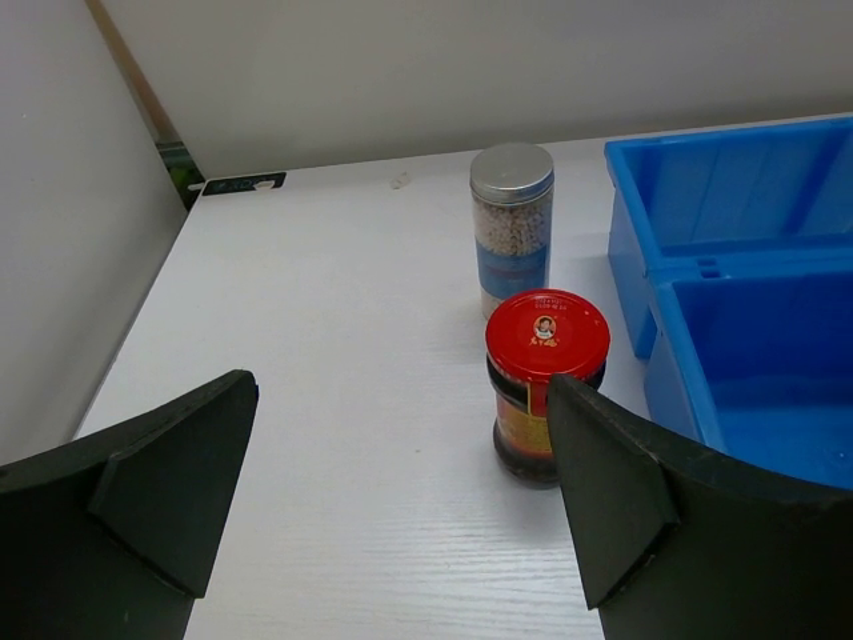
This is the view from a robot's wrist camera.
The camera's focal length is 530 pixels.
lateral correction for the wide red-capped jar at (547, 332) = Right
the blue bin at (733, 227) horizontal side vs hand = Right
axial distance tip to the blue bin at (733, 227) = 11.3 in
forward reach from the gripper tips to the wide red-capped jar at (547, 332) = 3.7 in
